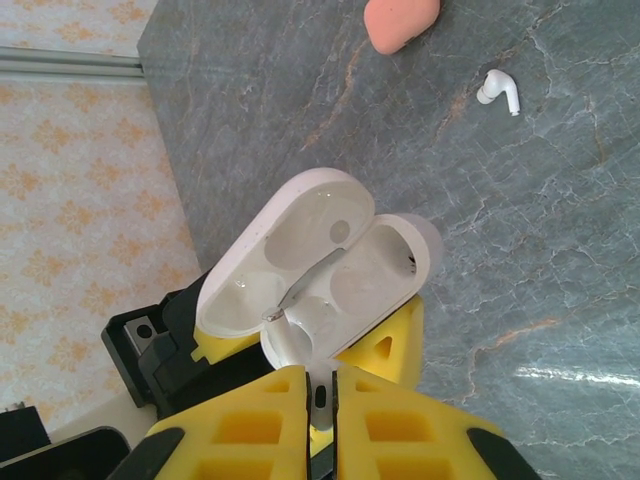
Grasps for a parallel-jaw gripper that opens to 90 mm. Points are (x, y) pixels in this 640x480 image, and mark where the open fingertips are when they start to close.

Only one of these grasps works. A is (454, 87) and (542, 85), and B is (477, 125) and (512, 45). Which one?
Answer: B

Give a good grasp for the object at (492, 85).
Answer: [[458, 111], [538, 57]]

